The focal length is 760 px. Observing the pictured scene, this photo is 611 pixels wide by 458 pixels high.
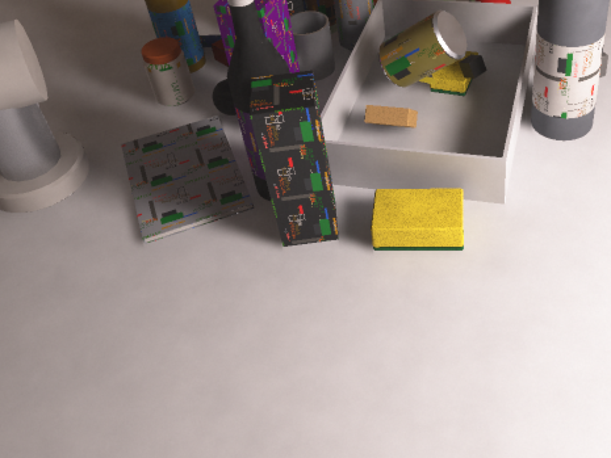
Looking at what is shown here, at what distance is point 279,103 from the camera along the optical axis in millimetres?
828

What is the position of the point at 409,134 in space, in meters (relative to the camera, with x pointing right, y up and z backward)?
(0.151, 0.138, -1.084)

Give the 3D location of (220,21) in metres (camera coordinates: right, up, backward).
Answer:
(-0.113, 0.277, -1.006)

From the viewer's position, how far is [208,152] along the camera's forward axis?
1.11 meters

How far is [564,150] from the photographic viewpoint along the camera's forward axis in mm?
1015

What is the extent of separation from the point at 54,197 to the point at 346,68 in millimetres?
447

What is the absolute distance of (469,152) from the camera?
103.7cm

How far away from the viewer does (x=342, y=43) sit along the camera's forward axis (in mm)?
1263

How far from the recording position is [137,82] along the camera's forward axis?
128.9cm

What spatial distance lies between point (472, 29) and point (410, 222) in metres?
0.47

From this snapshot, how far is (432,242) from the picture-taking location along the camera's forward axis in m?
0.91

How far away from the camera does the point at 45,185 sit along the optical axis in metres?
1.07

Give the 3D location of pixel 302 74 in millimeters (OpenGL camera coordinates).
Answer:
(-3, 178, -861)

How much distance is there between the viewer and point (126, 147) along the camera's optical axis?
114.9cm
